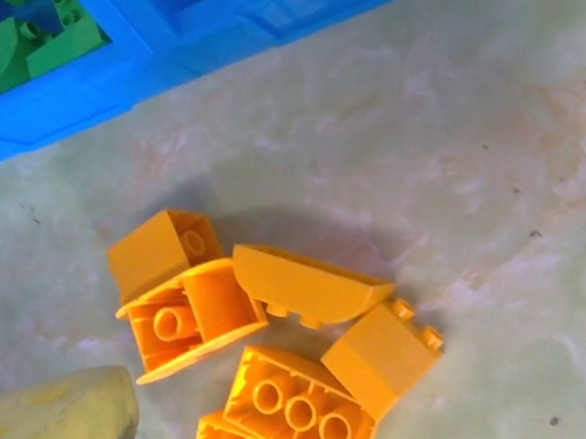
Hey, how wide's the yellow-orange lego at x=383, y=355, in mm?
approx. 36 mm

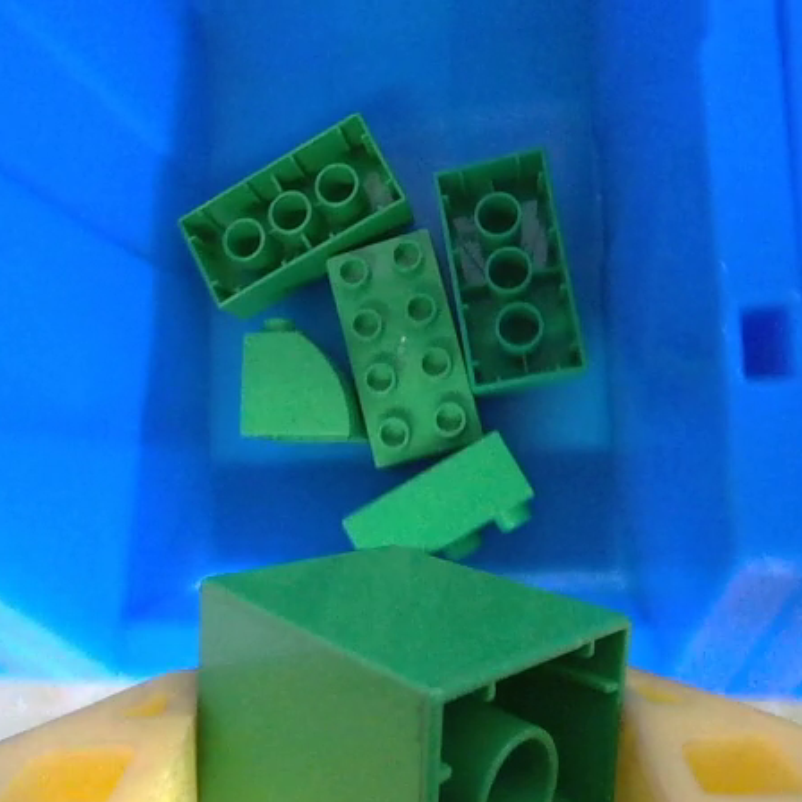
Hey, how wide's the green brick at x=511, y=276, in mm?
approx. 31 mm

